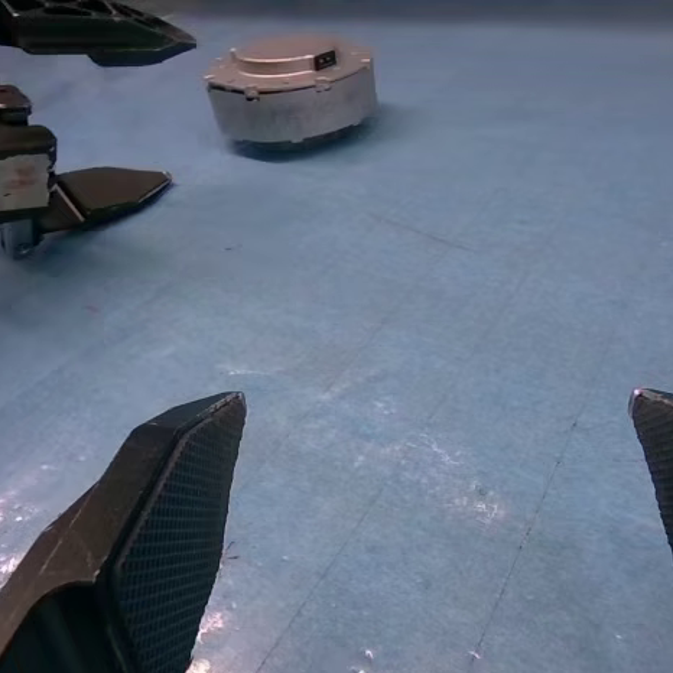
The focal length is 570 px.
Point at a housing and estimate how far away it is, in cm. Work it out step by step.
Pixel: (291, 94)
Edge pixels: (210, 100), (374, 84)
Apparent size = √((374 − 210)² + (100 − 84)²) = 165 px
Real size ≈ 9.1 cm
Depth = focal length × real size ÷ apparent size = 570 × 9.1 ÷ 165 = 31.4 cm
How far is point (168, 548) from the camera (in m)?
0.07
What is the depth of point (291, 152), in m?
0.33
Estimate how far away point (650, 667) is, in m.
0.12
